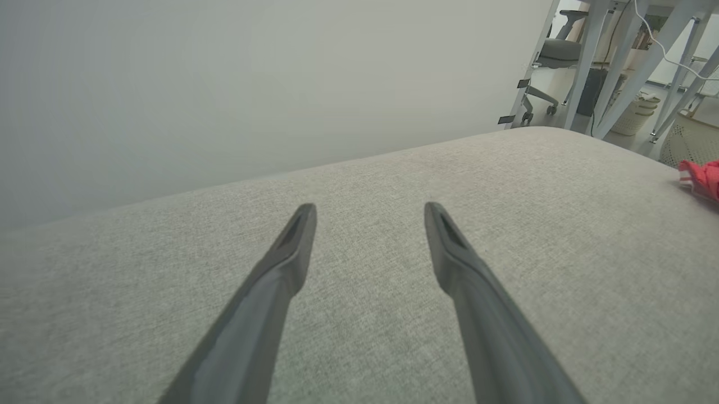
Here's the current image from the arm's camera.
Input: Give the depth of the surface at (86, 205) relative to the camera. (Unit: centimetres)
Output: Maybe 36.9 cm.
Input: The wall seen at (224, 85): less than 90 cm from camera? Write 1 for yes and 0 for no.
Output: 1
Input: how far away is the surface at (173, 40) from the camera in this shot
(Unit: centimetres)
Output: It's 32.5 cm away.
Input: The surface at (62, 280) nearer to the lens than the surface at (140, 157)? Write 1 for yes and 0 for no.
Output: 1
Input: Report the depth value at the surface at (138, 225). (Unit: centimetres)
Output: Its depth is about 17.9 cm.
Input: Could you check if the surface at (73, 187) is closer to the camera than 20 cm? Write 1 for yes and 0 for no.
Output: 0
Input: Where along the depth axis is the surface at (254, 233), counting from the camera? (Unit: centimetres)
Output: The surface at (254, 233) sits about 17.9 cm away.
